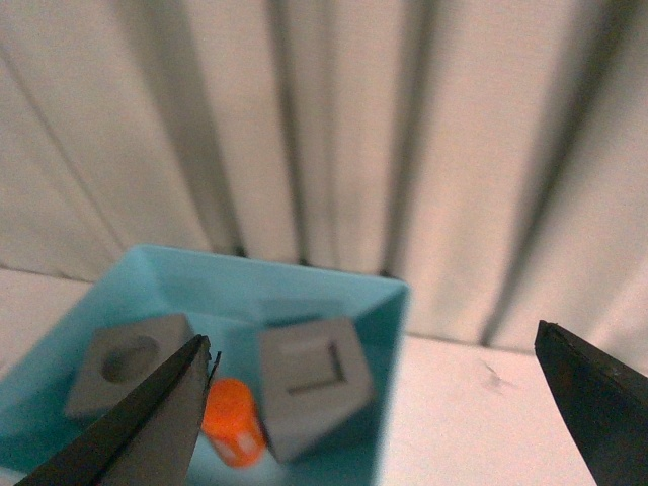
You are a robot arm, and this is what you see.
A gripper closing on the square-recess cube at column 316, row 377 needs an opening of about 86 millimetres.
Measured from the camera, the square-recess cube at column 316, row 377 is 333 millimetres away.
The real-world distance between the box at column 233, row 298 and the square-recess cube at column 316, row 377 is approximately 164 millimetres.
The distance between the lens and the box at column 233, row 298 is 456 millimetres.
